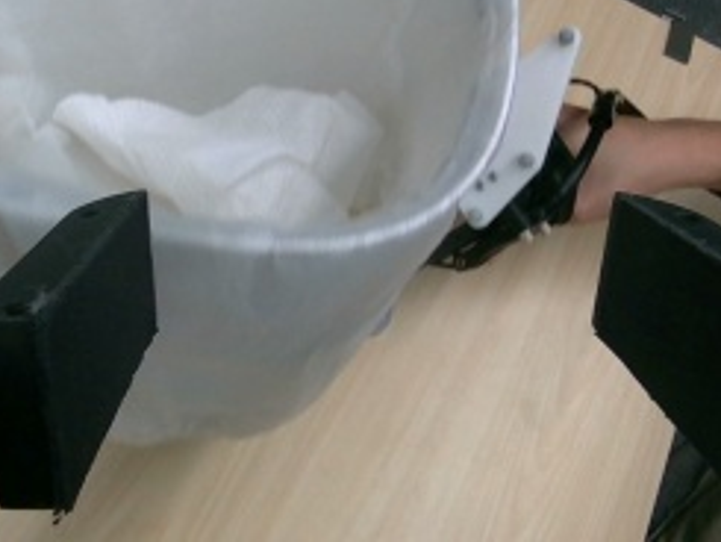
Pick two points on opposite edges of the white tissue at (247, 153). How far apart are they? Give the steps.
Actual size ~ 13.3 cm
Edge pixels: (81, 141), (369, 163)
Size in the image = sqrt((369 - 81)**2 + (163 - 141)**2) = 289 px
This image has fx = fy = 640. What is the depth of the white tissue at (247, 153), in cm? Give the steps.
Distance from the camera = focal length * actual size / size in the image = 640 * 13.3 / 289 = 29.5 cm
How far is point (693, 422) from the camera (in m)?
0.08
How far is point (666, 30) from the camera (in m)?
0.55
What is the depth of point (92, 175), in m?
0.29
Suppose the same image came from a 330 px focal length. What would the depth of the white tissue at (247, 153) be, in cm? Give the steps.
Distance from the camera = focal length * actual size / size in the image = 330 * 13.3 / 289 = 15.2 cm
